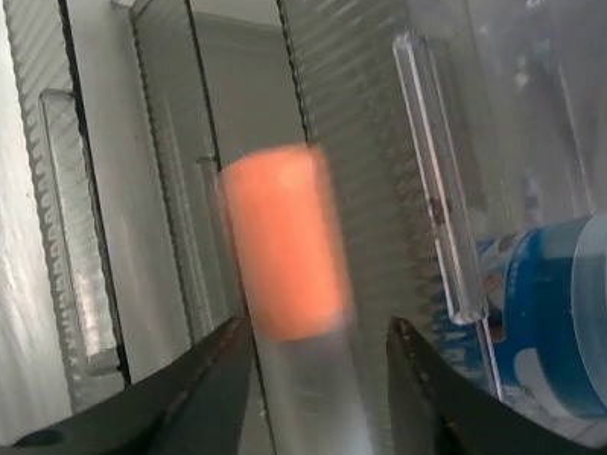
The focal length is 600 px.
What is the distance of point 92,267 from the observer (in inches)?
5.87

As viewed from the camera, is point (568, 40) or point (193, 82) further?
point (568, 40)

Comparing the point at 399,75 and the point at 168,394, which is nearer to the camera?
the point at 168,394

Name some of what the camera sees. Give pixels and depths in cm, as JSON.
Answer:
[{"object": "orange-capped highlighter", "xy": [285, 242], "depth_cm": 14.3}]

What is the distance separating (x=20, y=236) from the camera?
0.237 metres

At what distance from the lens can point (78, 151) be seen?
0.151m

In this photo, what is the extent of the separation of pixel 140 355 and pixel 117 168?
0.081 meters

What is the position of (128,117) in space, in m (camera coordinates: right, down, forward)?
(-0.077, -0.048, 0.273)

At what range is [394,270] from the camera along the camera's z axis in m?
0.167

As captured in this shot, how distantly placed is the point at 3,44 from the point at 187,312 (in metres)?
0.131

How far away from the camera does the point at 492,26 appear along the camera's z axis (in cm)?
28.5

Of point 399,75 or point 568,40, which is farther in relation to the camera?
point 568,40

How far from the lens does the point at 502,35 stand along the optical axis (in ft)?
0.935

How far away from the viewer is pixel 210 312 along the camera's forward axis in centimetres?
27.4

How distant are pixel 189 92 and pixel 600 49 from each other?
18.6 cm

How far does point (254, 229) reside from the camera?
0.478ft

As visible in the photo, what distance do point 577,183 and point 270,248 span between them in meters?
0.199

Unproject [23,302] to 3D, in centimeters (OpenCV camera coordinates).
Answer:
(-10.7, 2.9, 23.2)
